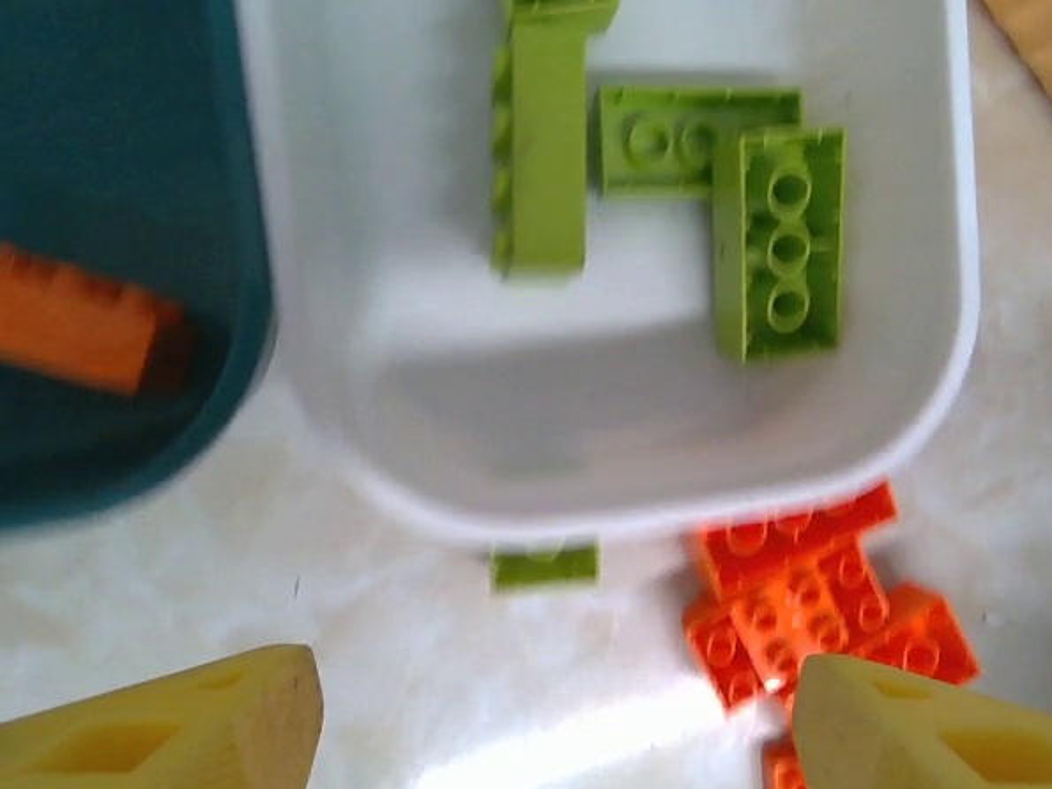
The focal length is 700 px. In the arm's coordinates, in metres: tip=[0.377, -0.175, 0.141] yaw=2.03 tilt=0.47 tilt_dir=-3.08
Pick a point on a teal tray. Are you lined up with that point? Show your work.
Teal tray: at (128, 160)
Where the gripper would land: (486, 541)
Error right in the image ~ -0.099 m
Error up in the image ~ 0.107 m
Image right, in the arm's axes = (cos(yaw), sin(yaw)) = (cos(2.03), sin(2.03)) = (-0.443, 0.896)
Image up, in the arm's axes = (-sin(yaw), cos(yaw)) = (-0.896, -0.443)
Move = error right * image right + error up * image up = -0.099 * (-0.443, 0.896) + 0.107 * (-0.896, -0.443) = (-0.052, -0.136) m
New position = tip + move = (0.377, -0.175) + (-0.052, -0.136) = (0.325, -0.311) m
Distance to move = sqrt((-0.052)**2 + (-0.136)**2) = 0.146 m
Lined up (within 0.02 m)? 0.146 >= 0.02, so no
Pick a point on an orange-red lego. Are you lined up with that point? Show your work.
Orange-red lego: at (76, 326)
Where the gripper would land: (486, 541)
Error right in the image ~ -0.100 m
Error up in the image ~ 0.056 m
Image right, in the arm's axes = (cos(yaw), sin(yaw)) = (cos(2.03), sin(2.03)) = (-0.443, 0.896)
Image up, in the arm's axes = (-sin(yaw), cos(yaw)) = (-0.896, -0.443)
Move = error right * image right + error up * image up = -0.100 * (-0.443, 0.896) + 0.056 * (-0.896, -0.443) = (-0.006, -0.114) m
New position = tip + move = (0.377, -0.175) + (-0.006, -0.114) = (0.371, -0.289) m
Distance to move = sqrt((-0.006)**2 + (-0.114)**2) = 0.114 m
Lined up (within 0.02 m)? 0.114 >= 0.02, so no
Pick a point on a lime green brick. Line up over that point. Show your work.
Lime green brick: at (540, 69)
Where the gripper would land: (486, 541)
Error right in the image ~ 0.012 m
Error up in the image ~ 0.125 m
Image right, in the arm's axes = (cos(yaw), sin(yaw)) = (cos(2.03), sin(2.03)) = (-0.443, 0.896)
Image up, in the arm's axes = (-sin(yaw), cos(yaw)) = (-0.896, -0.443)
Move = error right * image right + error up * image up = 0.012 * (-0.443, 0.896) + 0.125 * (-0.896, -0.443) = (-0.117, -0.045) m
New position = tip + move = (0.377, -0.175) + (-0.117, -0.045) = (0.260, -0.220) m
Distance to move = sqrt((-0.117)**2 + (-0.045)**2) = 0.125 m
Lined up before moving (within 0.02 m)? 0.125 >= 0.02, so no
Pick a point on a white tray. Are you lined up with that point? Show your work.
White tray: at (501, 414)
Where the gripper would land: (486, 541)
Error right in the image ~ 0.007 m
Error up in the image ~ 0.036 m
Image right, in the arm's axes = (cos(yaw), sin(yaw)) = (cos(2.03), sin(2.03)) = (-0.443, 0.896)
Image up, in the arm's axes = (-sin(yaw), cos(yaw)) = (-0.896, -0.443)
Move = error right * image right + error up * image up = 0.007 * (-0.443, 0.896) + 0.036 * (-0.896, -0.443) = (-0.035, -0.010) m
New position = tip + move = (0.377, -0.175) + (-0.035, -0.010) = (0.342, -0.185) m
Distance to move = sqrt((-0.035)**2 + (-0.010)**2) = 0.036 m
Lined up (within 0.02 m)? 0.036 >= 0.02, so no
